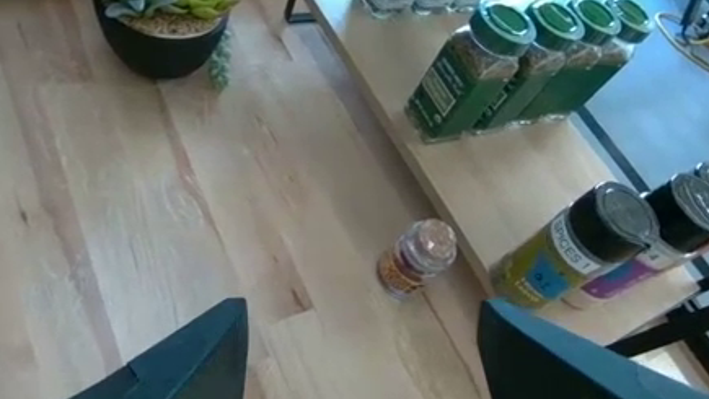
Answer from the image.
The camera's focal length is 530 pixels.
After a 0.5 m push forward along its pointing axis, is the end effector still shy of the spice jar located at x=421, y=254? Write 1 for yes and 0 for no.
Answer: 0
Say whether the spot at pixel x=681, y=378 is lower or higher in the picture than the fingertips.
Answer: Lower.
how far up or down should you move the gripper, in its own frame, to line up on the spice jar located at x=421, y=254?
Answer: Down by 0.085 m.
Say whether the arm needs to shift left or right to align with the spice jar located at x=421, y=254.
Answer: Right.
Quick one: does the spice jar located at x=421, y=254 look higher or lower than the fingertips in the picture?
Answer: Higher.
